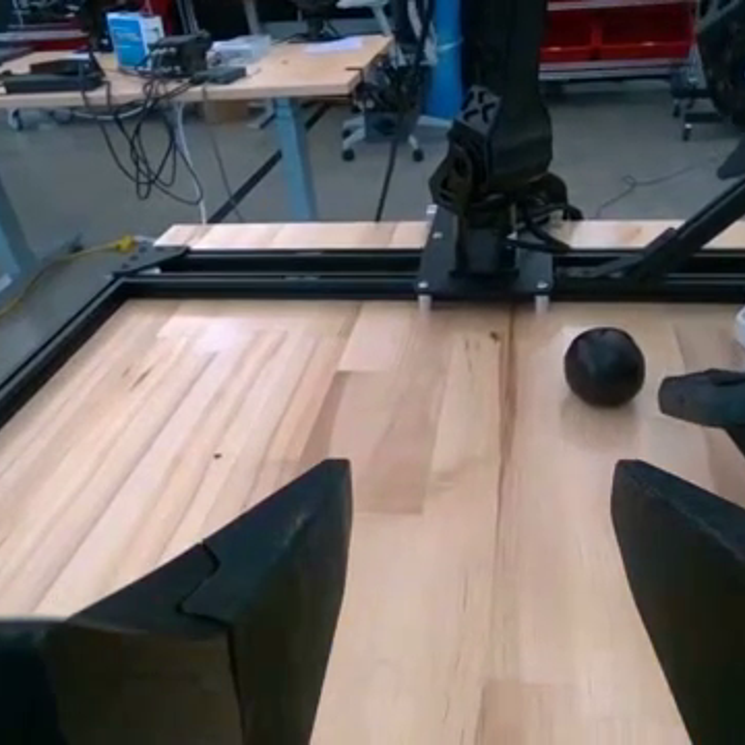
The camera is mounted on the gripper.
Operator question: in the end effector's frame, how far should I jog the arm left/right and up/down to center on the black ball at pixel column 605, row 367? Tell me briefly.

Go 4.6 in to the right and 3.9 in down.

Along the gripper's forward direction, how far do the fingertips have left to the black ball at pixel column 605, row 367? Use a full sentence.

The black ball at pixel column 605, row 367 is 14.0 in ahead.

